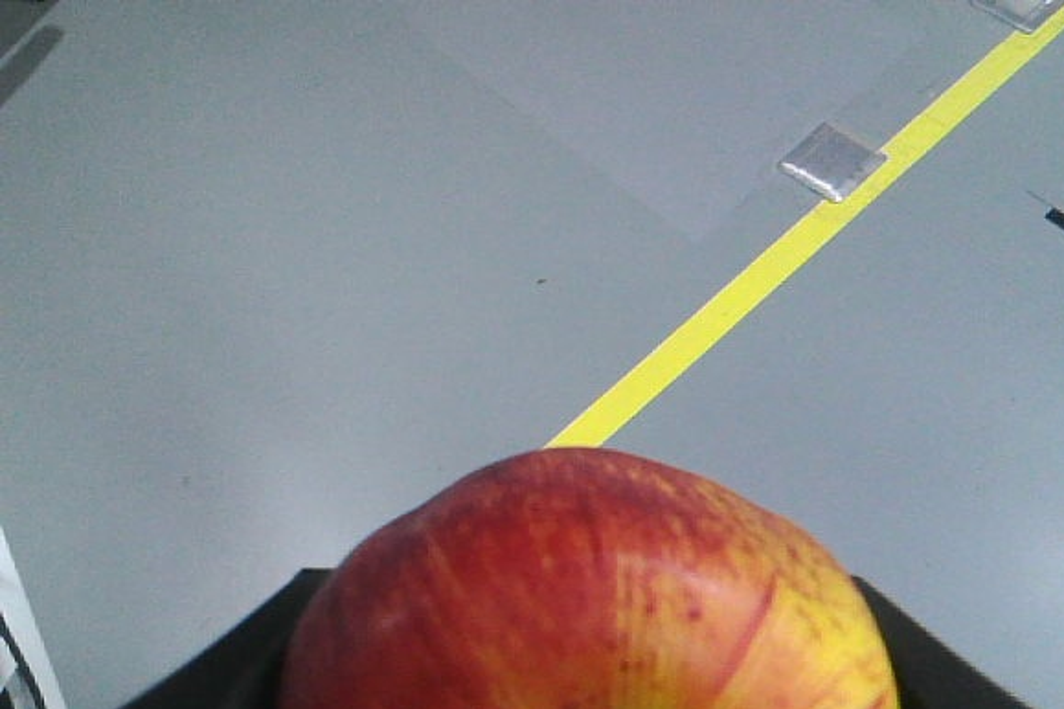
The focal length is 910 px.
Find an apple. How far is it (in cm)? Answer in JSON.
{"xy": [590, 669], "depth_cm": 8.2}
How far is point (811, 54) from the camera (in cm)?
154.3
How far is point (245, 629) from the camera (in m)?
0.10
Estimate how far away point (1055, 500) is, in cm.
114.9
